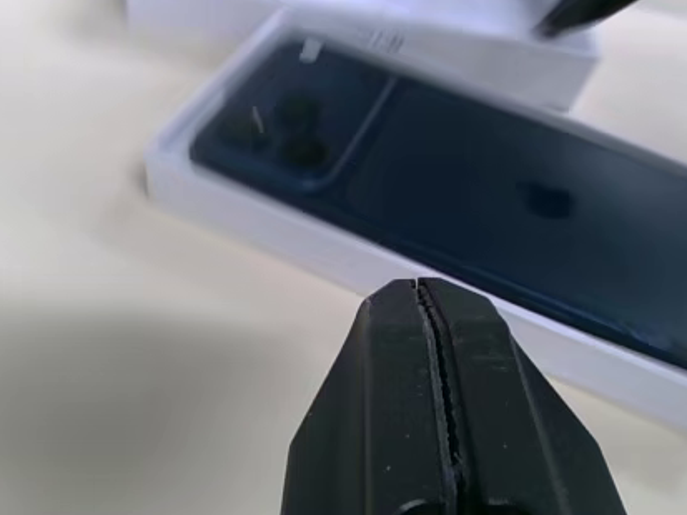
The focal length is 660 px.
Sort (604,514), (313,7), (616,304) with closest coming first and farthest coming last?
(604,514)
(616,304)
(313,7)

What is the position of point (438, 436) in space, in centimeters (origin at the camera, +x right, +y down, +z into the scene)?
(0.9, 1.7, 6.3)

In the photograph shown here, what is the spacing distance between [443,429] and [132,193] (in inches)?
5.81

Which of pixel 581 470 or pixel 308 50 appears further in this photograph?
pixel 308 50

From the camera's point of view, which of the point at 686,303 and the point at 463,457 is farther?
the point at 686,303

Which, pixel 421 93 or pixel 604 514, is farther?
pixel 421 93

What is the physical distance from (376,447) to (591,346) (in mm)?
103

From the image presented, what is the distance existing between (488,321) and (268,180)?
0.329ft

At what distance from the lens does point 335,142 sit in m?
0.179

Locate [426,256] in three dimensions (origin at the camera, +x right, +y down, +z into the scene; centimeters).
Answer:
(2.0, 0.0, 15.8)

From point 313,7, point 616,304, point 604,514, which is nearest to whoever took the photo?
point 604,514

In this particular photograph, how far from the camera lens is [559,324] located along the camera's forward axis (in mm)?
150

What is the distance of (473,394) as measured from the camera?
0.216ft

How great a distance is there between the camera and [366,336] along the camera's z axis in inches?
3.01

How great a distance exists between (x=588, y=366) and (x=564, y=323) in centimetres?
1.3

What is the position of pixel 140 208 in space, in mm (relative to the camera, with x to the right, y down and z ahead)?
(-57, -14, 185)

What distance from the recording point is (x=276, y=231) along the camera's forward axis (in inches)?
6.68

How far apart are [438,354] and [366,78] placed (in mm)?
145

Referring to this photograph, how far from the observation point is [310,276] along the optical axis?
0.179 metres

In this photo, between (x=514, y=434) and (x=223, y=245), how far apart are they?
0.132 m

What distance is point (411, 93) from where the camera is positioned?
200 mm

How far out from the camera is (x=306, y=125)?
7.16 inches

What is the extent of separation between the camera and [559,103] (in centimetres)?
24.4
